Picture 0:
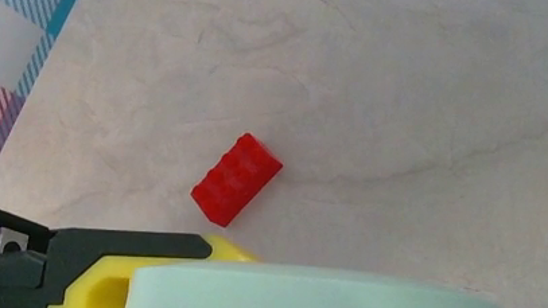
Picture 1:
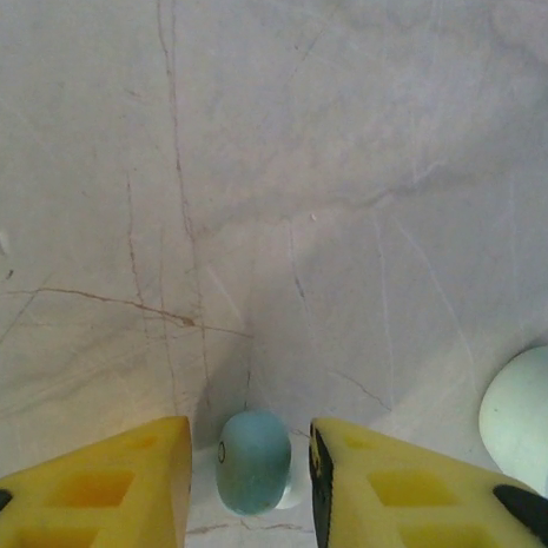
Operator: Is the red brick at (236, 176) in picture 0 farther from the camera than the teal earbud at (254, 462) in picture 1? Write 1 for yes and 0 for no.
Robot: 1
